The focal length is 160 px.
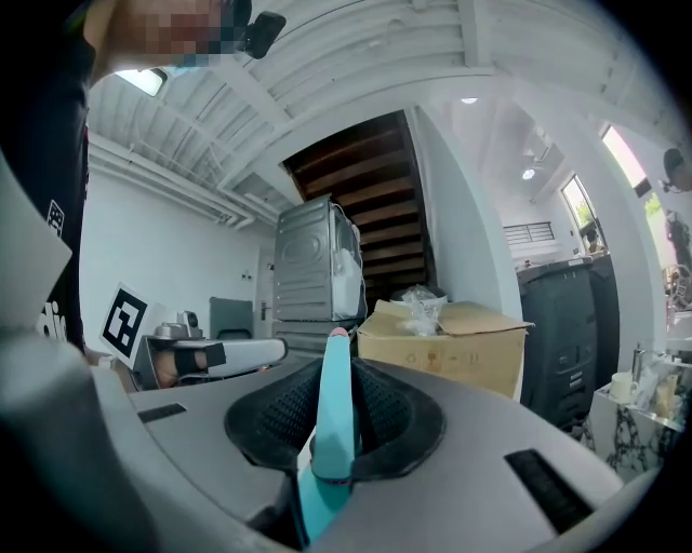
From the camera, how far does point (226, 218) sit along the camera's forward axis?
1.946 metres

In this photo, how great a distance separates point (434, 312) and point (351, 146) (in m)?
1.578

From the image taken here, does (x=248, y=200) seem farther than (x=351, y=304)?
Yes

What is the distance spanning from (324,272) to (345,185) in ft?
3.989

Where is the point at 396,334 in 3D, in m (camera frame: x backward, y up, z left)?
(-0.512, -0.193, -0.169)

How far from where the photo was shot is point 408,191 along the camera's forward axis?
1578mm

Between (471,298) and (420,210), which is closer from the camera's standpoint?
(471,298)

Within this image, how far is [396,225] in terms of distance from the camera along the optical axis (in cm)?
197.0

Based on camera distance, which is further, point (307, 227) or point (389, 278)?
point (389, 278)

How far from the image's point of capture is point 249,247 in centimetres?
239.0

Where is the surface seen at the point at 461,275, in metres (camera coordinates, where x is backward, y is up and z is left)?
(-1.065, 0.001, -0.858)

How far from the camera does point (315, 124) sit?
3.432 ft

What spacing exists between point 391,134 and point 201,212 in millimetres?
2447

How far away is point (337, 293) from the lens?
93.8 cm

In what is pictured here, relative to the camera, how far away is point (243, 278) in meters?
2.246

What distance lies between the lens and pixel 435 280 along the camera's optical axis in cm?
219.1

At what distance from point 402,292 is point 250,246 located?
235.3 centimetres
